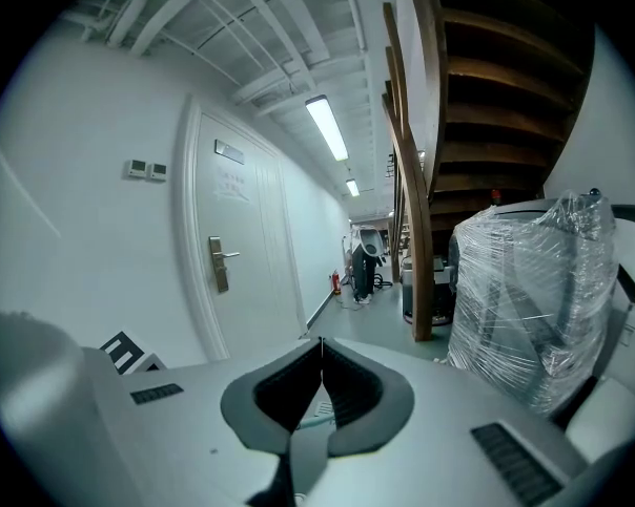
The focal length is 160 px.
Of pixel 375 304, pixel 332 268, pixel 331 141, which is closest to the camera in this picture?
pixel 331 141

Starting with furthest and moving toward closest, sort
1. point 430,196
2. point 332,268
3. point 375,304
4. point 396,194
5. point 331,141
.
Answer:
point 332,268 → point 375,304 → point 396,194 → point 331,141 → point 430,196

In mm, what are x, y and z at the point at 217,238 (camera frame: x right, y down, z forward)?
(-726, -109, 1041)

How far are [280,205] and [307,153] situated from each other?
1704 mm

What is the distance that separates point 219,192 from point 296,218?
125.8 centimetres

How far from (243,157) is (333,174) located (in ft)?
9.943

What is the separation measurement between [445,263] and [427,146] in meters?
1.317

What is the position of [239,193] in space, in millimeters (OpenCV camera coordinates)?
(-685, -526, 1269)

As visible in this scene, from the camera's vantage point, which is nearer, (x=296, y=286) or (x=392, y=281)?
(x=296, y=286)

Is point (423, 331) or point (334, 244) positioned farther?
point (334, 244)

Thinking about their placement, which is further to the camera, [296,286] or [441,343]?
[296,286]

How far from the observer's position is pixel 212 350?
2.825 ft

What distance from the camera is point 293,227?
2151mm

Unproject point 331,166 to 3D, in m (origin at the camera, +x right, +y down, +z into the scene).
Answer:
(0.328, -2.053, 3.462)

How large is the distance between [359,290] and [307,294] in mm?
1085

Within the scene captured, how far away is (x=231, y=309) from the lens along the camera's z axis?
1.099 m

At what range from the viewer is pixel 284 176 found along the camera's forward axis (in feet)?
6.551

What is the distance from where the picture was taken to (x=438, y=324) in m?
1.615

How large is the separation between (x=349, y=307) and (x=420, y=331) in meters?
1.455

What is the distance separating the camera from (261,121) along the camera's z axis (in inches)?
61.25

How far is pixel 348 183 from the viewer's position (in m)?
3.659

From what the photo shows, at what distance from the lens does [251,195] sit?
4.637 ft

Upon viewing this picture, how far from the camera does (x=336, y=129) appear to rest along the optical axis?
1748 millimetres
